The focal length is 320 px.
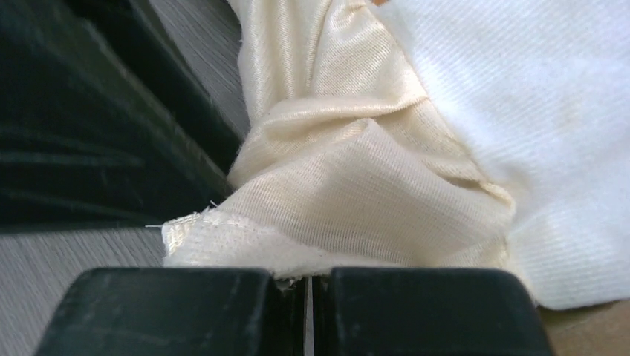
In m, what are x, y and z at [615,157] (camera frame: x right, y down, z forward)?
(0.072, -0.005, 0.076)

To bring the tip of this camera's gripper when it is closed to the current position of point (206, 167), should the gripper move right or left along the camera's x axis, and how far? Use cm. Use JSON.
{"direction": "left", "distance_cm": 3.0}

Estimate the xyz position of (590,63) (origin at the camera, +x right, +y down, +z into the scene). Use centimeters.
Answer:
(6.4, -2.7, 7.5)

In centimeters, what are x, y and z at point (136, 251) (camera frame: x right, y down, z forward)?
(-12.5, 5.0, 22.1)

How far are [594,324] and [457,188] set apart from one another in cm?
4.6

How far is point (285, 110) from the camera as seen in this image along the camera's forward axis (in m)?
0.105

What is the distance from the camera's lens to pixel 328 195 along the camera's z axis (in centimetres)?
8.4

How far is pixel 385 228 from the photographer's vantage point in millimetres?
84

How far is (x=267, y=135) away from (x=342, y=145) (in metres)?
0.032

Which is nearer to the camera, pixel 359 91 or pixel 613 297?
pixel 613 297

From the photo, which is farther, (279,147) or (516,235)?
(279,147)

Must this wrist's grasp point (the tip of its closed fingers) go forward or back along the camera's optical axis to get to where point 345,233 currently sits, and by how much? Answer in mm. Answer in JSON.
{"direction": "back", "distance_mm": 64}

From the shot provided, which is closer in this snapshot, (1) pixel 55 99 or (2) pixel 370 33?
(1) pixel 55 99

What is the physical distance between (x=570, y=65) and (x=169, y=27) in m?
0.313

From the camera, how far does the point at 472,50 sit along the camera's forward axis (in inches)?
3.37

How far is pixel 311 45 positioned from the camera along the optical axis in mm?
114

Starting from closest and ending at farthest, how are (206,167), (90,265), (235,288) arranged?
1. (235,288)
2. (206,167)
3. (90,265)

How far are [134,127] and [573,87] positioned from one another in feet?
0.357

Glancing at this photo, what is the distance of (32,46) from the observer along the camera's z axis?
0.066 metres

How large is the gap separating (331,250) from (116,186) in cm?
6.5

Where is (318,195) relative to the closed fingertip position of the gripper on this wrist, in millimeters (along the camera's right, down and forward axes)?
(3, -13, -65)

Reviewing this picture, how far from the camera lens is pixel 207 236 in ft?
0.258

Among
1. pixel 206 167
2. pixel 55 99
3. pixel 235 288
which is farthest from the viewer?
pixel 206 167

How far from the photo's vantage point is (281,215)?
0.271ft

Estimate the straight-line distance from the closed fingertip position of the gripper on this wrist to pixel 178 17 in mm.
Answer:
258

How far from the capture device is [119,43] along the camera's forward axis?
95 millimetres

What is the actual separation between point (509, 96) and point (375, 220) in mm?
47
